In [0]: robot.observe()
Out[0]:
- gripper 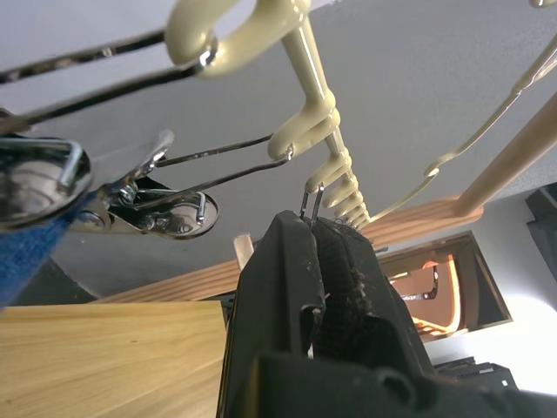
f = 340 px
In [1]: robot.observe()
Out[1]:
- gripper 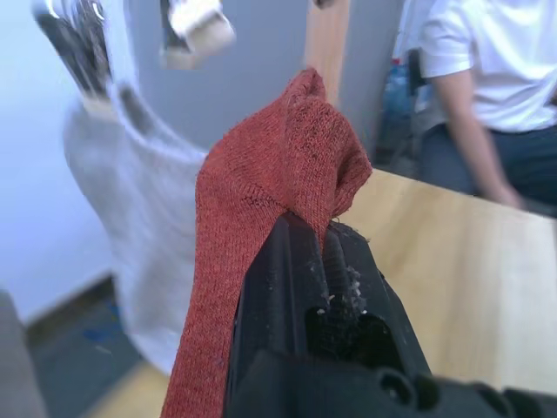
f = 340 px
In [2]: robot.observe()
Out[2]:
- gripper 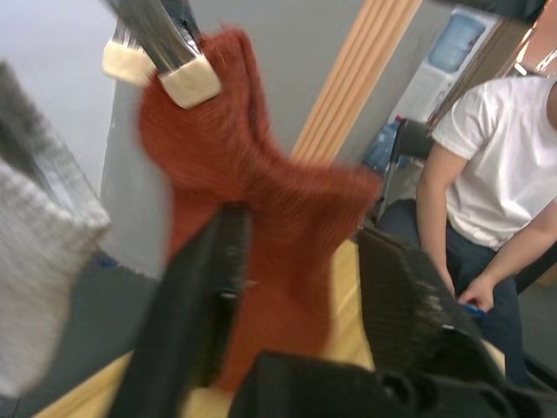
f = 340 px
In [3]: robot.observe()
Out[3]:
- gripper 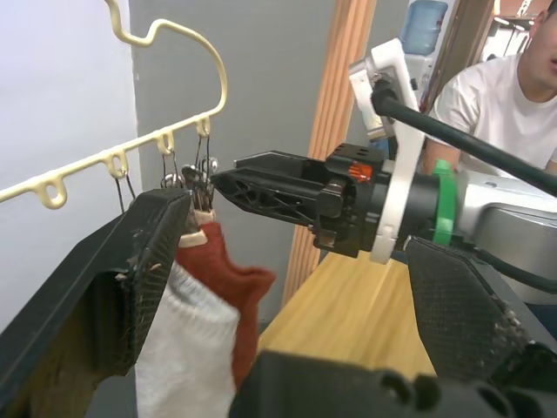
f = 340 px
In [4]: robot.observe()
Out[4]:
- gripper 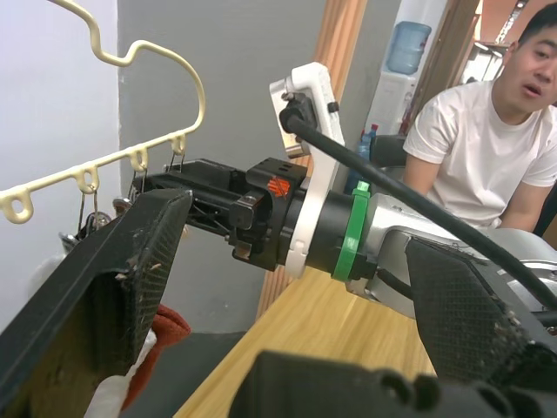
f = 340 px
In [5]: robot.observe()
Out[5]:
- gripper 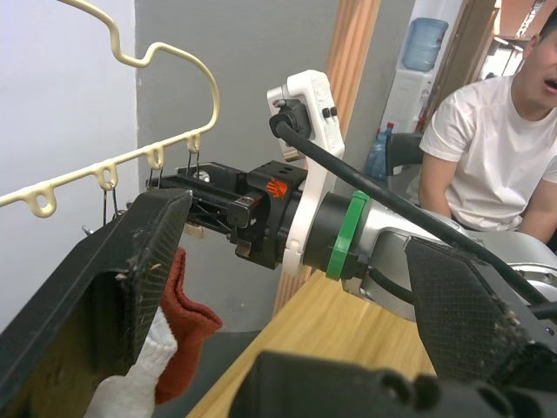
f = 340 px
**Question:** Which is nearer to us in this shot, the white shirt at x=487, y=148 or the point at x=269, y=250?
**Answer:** The point at x=269, y=250, I think.

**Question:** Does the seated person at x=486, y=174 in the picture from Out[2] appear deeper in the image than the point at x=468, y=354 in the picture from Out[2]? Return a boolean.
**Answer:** True

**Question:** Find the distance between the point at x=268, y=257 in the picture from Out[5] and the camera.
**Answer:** Around 20.4 centimeters.

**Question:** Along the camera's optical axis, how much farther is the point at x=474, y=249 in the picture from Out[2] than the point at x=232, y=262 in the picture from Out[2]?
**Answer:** 86.3 centimeters, approximately.

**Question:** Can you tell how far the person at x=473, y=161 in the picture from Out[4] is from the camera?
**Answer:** It's about 92.2 centimeters away.

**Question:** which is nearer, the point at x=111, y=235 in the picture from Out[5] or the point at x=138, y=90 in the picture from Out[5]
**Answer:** The closer one is the point at x=111, y=235 in the picture from Out[5].

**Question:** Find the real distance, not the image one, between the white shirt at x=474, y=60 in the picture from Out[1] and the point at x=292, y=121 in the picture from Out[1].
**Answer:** Best guess: 97.1 centimeters.

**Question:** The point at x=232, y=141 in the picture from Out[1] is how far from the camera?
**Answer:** The camera is 11.9 centimeters from the point at x=232, y=141 in the picture from Out[1].

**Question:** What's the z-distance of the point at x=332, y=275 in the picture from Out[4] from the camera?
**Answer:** Roughly 19.2 centimeters from the viewpoint.

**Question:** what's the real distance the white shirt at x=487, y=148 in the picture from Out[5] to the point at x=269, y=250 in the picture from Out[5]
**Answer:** Approximately 91.6 centimeters.

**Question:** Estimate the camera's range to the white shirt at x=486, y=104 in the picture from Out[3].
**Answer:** About 88.0 centimeters.

